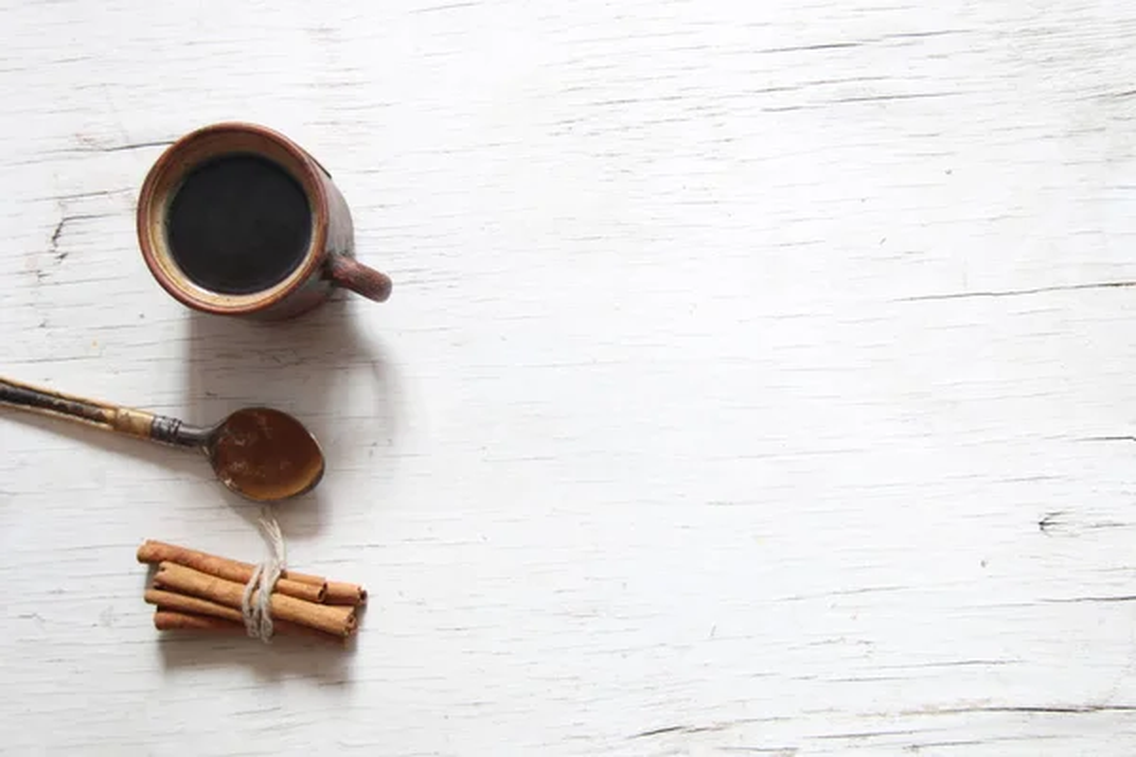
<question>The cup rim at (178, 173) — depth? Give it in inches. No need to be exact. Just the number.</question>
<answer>23</answer>
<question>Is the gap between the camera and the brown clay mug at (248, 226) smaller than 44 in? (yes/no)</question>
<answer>yes</answer>
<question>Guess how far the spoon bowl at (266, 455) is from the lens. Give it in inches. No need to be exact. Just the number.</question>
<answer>24</answer>
